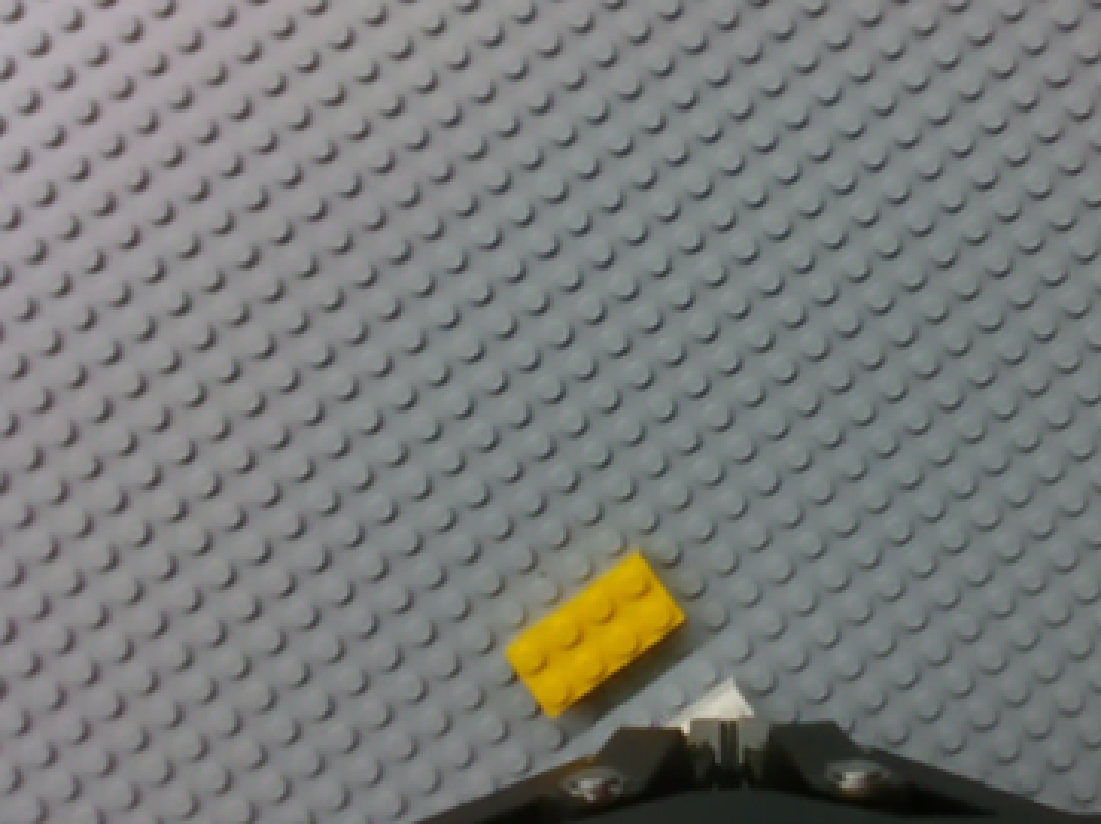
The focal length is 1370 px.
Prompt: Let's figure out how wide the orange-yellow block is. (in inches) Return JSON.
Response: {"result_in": 0.6}

